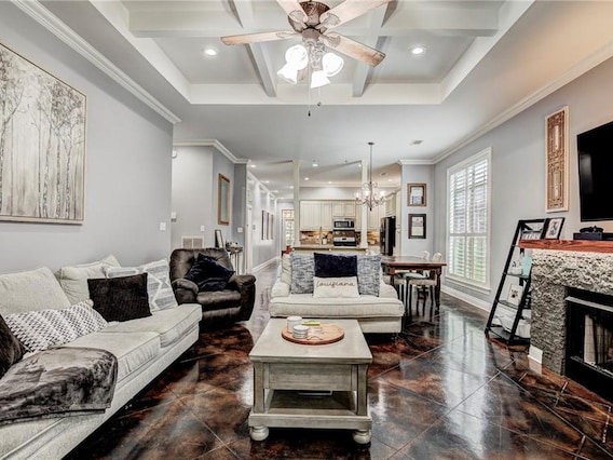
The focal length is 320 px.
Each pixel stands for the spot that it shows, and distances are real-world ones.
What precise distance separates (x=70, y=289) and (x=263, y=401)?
5.88 feet

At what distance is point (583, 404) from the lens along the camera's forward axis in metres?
2.17

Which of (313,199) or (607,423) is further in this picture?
(313,199)

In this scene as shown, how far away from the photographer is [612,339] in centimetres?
244

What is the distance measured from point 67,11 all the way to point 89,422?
2.87 m

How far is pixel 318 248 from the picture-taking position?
6059 millimetres

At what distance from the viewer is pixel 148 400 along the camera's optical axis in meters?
2.23

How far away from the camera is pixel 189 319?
2.92 metres

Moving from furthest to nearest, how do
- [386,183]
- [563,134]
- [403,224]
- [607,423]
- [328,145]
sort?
[386,183], [403,224], [328,145], [563,134], [607,423]

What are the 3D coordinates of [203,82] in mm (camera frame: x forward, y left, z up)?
(4114, 1323, 1895)

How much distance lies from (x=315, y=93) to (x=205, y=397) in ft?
11.4

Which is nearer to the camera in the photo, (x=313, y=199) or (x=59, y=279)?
(x=59, y=279)

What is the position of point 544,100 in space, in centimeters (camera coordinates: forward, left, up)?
(361, -274, 149)

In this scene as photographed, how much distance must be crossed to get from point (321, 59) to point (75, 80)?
7.25 feet

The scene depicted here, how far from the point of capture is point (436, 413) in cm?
207

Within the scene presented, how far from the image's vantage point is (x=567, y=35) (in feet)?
8.53

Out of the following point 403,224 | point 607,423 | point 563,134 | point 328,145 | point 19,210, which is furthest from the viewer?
point 403,224

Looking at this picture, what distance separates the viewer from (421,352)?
3138 mm

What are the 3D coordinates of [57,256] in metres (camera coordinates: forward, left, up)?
(2.72, 2.10, -0.22)

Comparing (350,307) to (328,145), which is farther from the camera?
(328,145)

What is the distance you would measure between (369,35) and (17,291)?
328cm

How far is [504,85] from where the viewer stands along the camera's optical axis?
353 centimetres

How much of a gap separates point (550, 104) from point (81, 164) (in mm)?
4886
